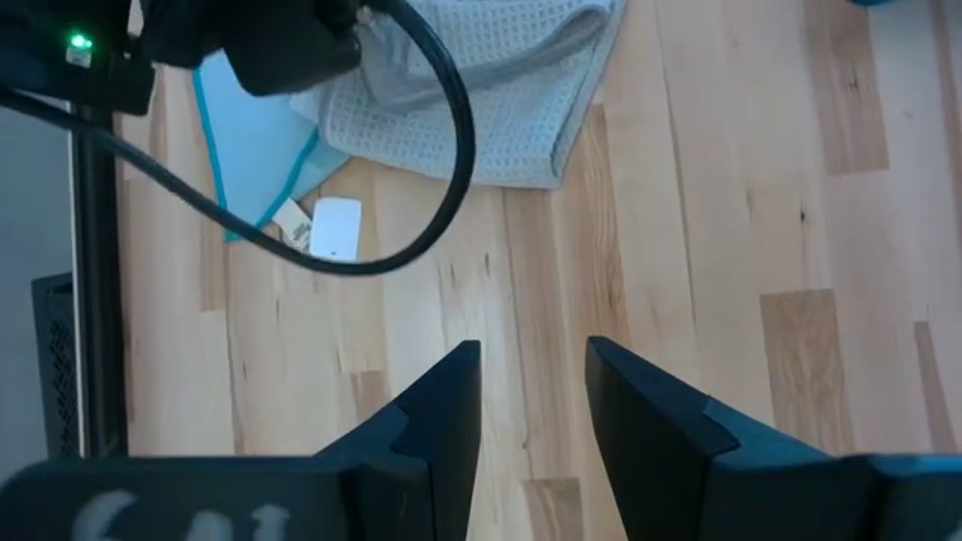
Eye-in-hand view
From this view, does the small white tag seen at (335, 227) appear wider than 3in? Answer yes or no.
Answer:
No
Give the horizontal direction the small white tag has to move in to be centred in the image.
Answer:
Right
The camera is staying still. Which way should the blue towel seen at (272, 157) move so it's centred from side to side in the photo?
Answer:
Right
